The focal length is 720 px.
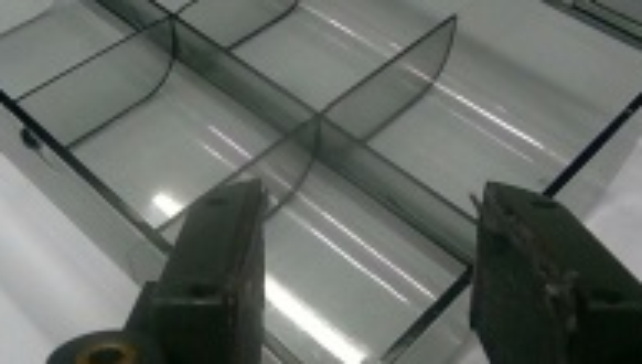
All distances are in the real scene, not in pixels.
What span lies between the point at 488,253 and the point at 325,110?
0.09 meters

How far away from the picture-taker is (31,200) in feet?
0.64

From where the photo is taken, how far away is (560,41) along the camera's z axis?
0.19m

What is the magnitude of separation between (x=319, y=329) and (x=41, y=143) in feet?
0.25

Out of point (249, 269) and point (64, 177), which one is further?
point (64, 177)

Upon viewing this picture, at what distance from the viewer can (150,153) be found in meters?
0.20

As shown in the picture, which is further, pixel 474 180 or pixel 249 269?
pixel 474 180

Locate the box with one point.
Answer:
(263, 127)

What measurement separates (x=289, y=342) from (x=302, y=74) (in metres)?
0.09

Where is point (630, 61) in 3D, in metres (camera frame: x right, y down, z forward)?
(0.077, -0.030, 0.182)

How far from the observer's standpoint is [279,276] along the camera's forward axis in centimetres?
18.0

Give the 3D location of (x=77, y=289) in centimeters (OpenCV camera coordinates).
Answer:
(-6.1, 2.7, 17.7)

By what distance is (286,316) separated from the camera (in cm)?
17.3

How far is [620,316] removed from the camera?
2.79 inches

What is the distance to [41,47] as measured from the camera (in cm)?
23.3

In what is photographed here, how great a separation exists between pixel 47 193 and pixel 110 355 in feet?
0.42

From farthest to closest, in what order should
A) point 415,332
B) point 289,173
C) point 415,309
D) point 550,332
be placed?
point 289,173
point 415,309
point 415,332
point 550,332

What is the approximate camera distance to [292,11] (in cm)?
24.7
